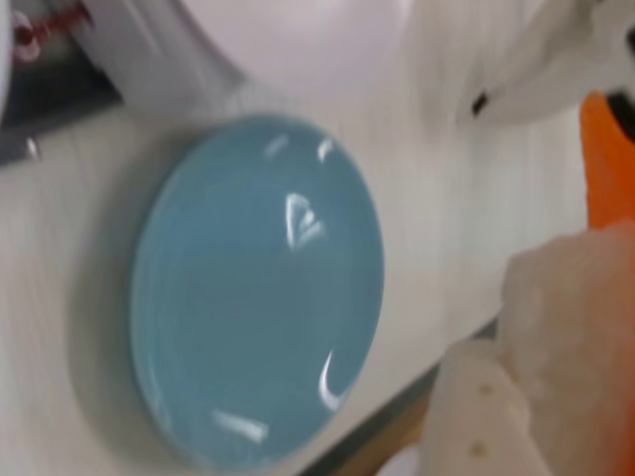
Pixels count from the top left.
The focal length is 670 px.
### I want to know how far point (216,137) is from the camera.
281 millimeters

### please estimate depth for point (314,140)
317 millimeters

### Of point (36,344) and point (195,210), which is a longer way from the camera?
Point (195,210)

### Point (115,358) is less than 100 millimeters from camera, true?
No

